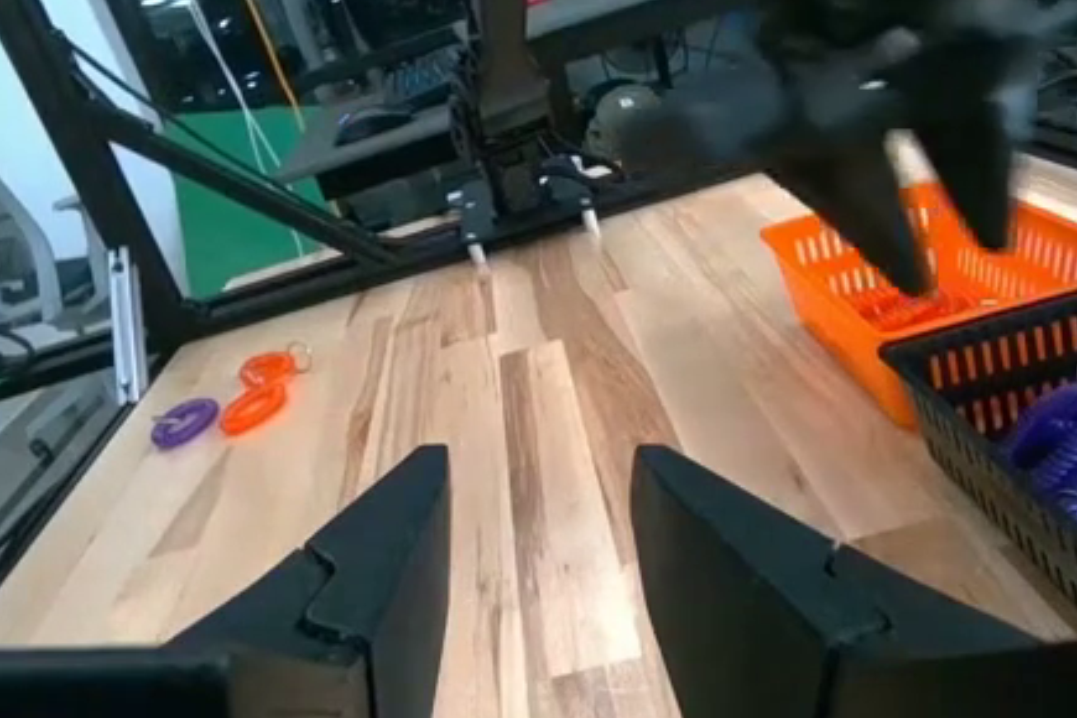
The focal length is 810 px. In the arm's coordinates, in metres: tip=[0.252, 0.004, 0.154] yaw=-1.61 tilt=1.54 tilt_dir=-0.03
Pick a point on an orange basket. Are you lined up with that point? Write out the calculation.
Orange basket: at (1065, 258)
Where the gripper would land if it went straight down: below the picture
Error right in the picture ≈ 0.227 m
Error up in the picture ≈ 0.249 m
Picture right, in the arm's axes = (cos(yaw), sin(yaw)) = (cos(-1.61), sin(-1.61)) = (-0.039, -0.999)
Picture up, in the arm's axes = (-sin(yaw), cos(yaw)) = (0.999, -0.039)
Move = error right × picture right + error up × picture up = 0.227 × (-0.039, -0.999) + 0.249 × (0.999, -0.039) = (0.240, -0.236) m
Goal = tip + move = (0.252, 0.004) + (0.240, -0.236) = (0.492, -0.232) m
Distance to move = √(0.240² + (-0.236)²) = 0.337 m
Lined up (within 0.02 m)? 0.337 ≥ 0.02, so no
